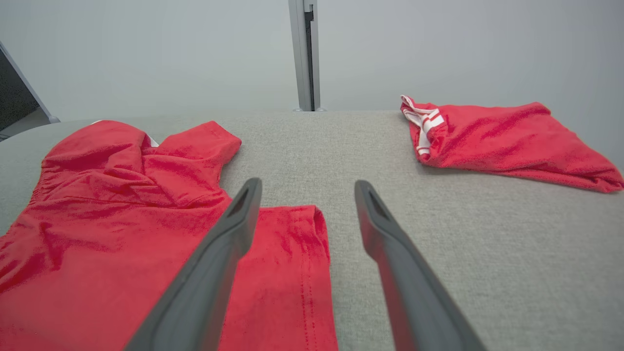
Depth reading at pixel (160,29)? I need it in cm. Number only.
63.5
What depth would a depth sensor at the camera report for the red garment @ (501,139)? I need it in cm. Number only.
25.2
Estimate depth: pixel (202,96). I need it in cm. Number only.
73.8
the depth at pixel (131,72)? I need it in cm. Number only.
72.2
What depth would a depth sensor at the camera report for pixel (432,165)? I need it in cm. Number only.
24.4
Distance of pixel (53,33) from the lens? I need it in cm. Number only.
67.1
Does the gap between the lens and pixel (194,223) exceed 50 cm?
no
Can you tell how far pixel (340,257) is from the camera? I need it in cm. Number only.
18.1
